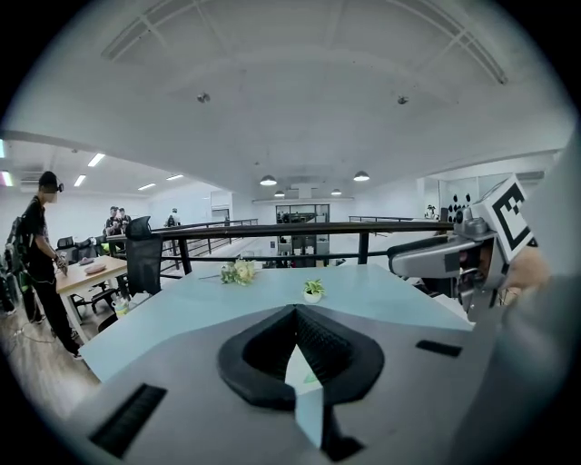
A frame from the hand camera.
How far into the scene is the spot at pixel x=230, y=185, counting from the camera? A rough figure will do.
Around 438 centimeters.

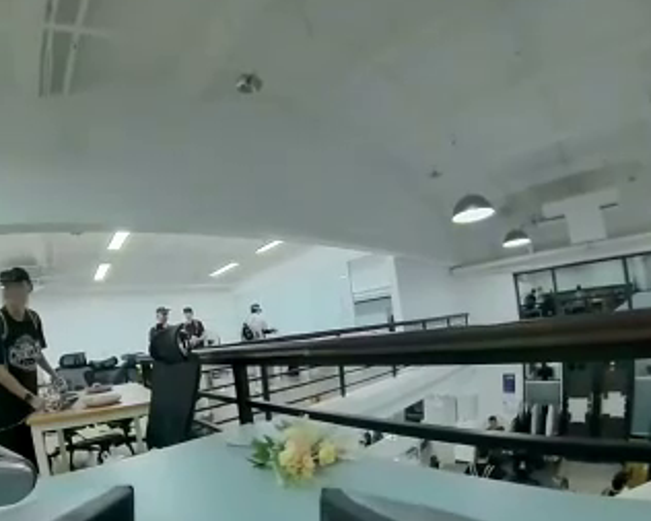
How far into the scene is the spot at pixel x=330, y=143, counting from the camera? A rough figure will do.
Around 420 centimeters.

